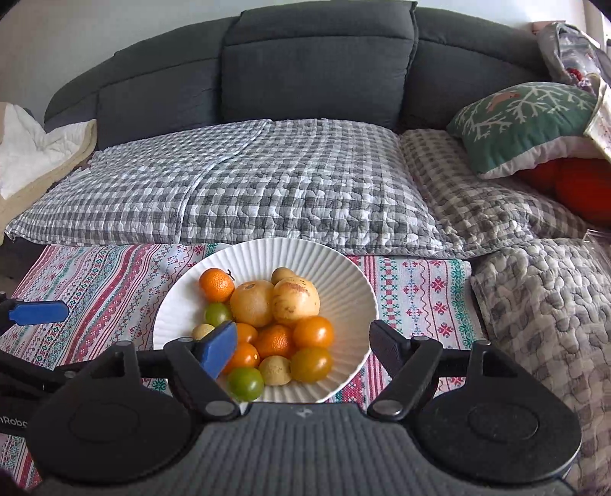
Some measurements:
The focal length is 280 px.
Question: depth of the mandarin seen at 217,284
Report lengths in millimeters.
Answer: I'd estimate 271 millimeters.

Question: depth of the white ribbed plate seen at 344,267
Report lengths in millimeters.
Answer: I'd estimate 292 millimeters.

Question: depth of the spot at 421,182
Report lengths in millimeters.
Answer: I'd estimate 488 millimeters.

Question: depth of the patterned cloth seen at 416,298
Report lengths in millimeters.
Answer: I'd estimate 293 millimeters.

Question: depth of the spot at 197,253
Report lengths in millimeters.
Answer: I'd estimate 378 millimeters.

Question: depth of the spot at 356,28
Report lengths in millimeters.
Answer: I'd estimate 583 millimeters.

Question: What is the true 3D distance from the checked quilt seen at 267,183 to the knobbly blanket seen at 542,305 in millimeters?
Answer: 388 millimeters

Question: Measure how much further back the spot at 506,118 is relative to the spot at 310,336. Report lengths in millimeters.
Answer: The gap is 91 millimeters.

